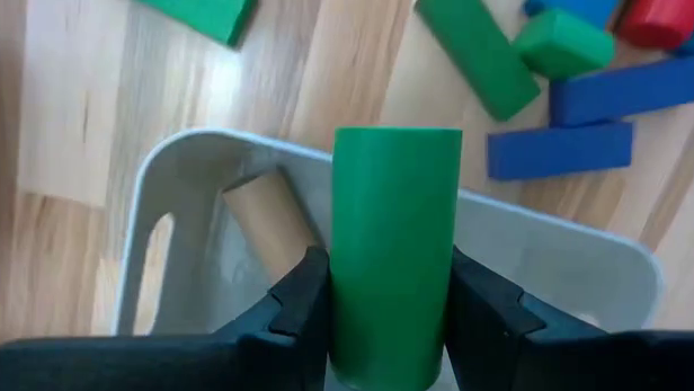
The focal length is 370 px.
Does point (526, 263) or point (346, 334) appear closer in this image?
point (346, 334)

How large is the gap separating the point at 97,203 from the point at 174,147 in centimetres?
10.9

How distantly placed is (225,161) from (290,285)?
12.6 cm

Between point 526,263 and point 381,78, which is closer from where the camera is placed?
point 381,78

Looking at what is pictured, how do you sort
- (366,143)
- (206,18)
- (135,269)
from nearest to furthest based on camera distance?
1. (366,143)
2. (135,269)
3. (206,18)

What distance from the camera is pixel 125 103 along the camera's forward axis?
182 mm

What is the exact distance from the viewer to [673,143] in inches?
8.26

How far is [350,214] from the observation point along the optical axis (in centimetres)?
8.0

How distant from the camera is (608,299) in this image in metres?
0.16

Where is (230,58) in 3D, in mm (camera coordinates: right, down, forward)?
(-58, -68, 181)

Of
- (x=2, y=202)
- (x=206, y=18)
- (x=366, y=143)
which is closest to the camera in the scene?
(x=366, y=143)

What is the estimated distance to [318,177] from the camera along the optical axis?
19.6 centimetres

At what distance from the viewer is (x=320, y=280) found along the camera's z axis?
81 millimetres

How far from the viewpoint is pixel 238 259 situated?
205 mm

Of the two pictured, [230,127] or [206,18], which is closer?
[206,18]

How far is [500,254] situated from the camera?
21.5 centimetres

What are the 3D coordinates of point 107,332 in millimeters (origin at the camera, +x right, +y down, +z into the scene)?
(-140, 81, 210)

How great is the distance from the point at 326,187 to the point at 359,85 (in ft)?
0.18

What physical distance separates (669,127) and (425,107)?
0.473 feet

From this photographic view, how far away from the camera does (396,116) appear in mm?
195

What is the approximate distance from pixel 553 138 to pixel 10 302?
1.014 feet

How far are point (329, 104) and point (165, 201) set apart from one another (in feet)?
0.31

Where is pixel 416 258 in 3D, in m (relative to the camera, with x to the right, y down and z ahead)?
(0.015, 0.013, 0.078)
